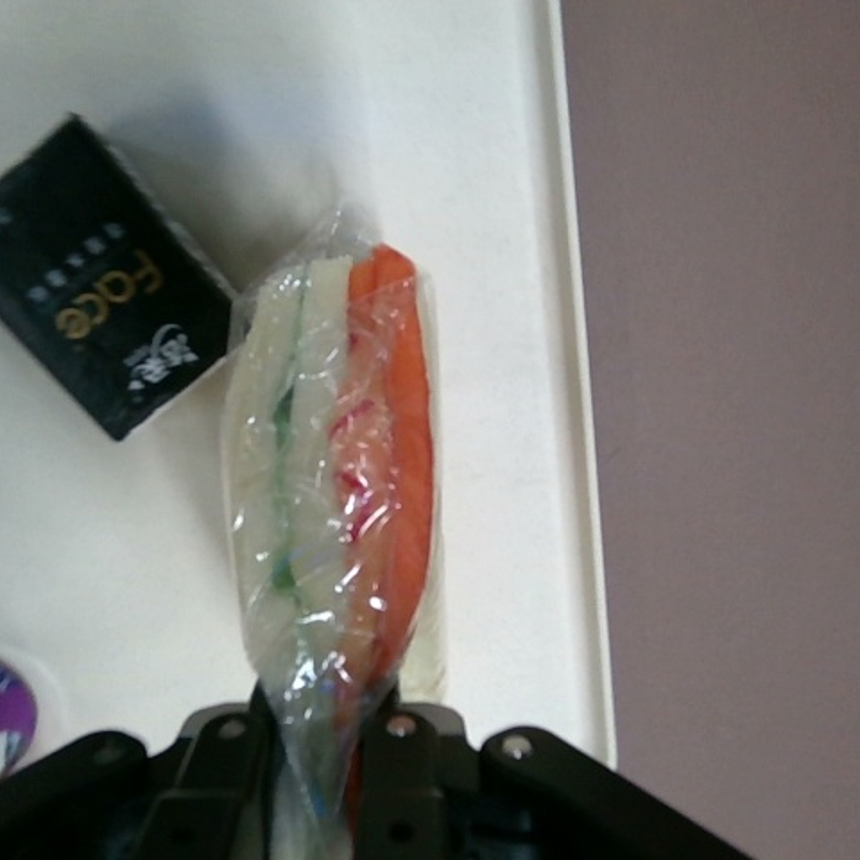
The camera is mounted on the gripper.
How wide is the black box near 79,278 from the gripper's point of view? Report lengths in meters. About 0.071m.
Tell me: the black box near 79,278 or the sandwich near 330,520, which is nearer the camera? The sandwich.
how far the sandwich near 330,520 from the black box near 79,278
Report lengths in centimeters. About 10.3cm.
